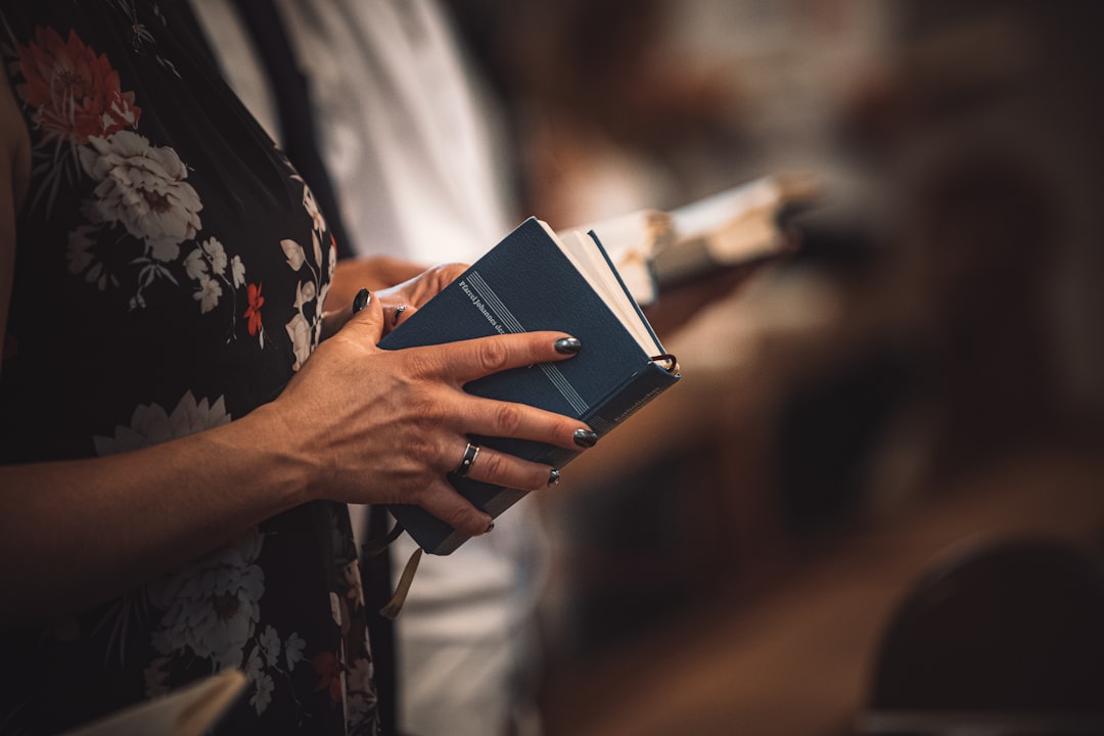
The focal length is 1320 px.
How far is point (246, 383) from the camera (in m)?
0.67
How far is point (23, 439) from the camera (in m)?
0.62
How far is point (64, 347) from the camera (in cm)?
61.4
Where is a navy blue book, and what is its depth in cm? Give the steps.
Pixel: (562, 386)
Edges: (429, 552), (598, 244)
Size in the image = sqrt((598 - 429)^2 + (552 - 244)^2) = 351 px
Actual size: about 17.5 cm
Distance from the camera = focal length * actual size / size in the image = 1320 * 17.5 / 351 = 65.8 cm
